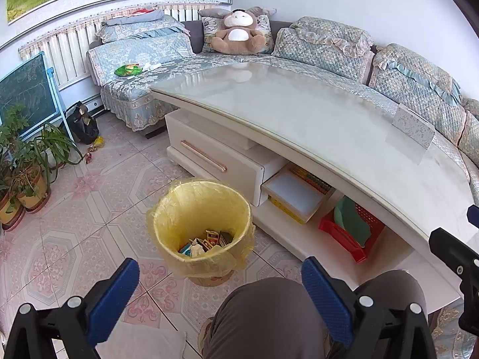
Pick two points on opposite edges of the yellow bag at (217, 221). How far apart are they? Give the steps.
Physical size ≈ 25.9 cm
Opposite edges: (162, 255), (248, 203)
Size in pixels = sqrt((248 - 162)^2 + (255 - 203)^2) = 100 px
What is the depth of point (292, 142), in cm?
42.7
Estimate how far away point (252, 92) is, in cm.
63.5
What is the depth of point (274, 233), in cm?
71.5
